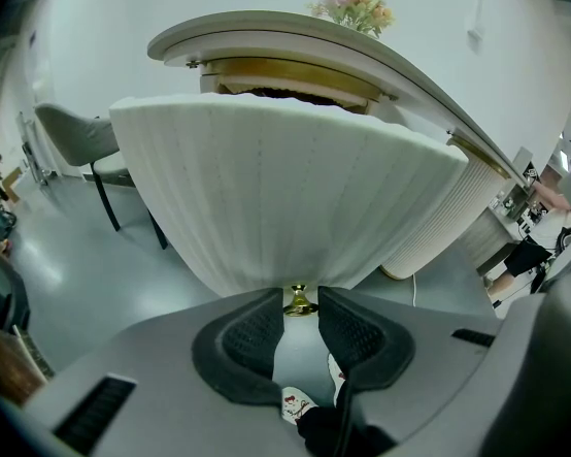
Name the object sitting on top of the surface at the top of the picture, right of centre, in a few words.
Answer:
A bunch of flowers
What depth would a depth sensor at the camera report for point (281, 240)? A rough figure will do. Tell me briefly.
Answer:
Its depth is about 8 centimetres.
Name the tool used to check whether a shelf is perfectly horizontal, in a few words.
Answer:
A spirit level
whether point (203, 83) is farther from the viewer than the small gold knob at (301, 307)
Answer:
yep
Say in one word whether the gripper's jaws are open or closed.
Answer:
Open
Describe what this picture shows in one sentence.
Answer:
A gripper with two dark jaws is held close to a brass-coloured knob on a white panel under a table-like top, in a bright room with a grey floor.
